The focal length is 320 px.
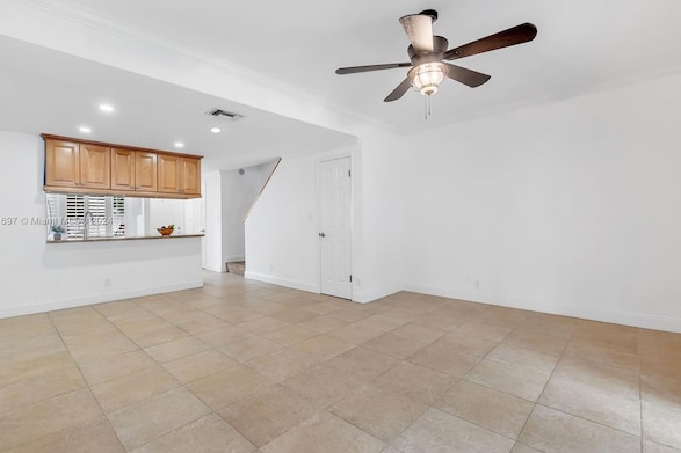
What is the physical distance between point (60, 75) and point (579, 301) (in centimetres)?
569

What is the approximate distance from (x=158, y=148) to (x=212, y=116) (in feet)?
7.29

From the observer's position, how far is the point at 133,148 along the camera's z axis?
5.03 meters

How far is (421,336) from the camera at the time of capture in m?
3.40

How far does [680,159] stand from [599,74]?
1185 mm

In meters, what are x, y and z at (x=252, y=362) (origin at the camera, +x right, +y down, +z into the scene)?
(-0.76, 1.17, 2.80)

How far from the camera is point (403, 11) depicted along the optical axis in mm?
2283

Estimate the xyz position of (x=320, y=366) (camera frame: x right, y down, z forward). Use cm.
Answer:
(-17, 117, 272)

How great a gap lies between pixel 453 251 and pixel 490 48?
3313 millimetres

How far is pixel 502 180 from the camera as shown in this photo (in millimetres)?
4466

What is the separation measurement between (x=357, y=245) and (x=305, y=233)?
1.21 metres

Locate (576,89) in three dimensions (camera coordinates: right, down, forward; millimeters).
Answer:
(2718, -1584, 3767)

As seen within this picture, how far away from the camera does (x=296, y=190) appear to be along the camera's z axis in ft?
19.1

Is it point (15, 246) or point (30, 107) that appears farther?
point (15, 246)

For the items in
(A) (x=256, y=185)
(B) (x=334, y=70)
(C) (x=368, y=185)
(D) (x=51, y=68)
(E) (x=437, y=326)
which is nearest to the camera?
(D) (x=51, y=68)

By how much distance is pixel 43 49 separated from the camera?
7.06ft

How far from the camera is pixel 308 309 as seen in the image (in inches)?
175

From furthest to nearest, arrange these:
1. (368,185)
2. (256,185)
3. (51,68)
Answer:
1. (256,185)
2. (368,185)
3. (51,68)

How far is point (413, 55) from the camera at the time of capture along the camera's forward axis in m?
2.36

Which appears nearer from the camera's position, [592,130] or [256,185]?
[592,130]

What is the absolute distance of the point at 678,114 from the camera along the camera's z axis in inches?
133

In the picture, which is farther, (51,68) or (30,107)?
(30,107)

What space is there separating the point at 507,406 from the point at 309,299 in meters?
3.27
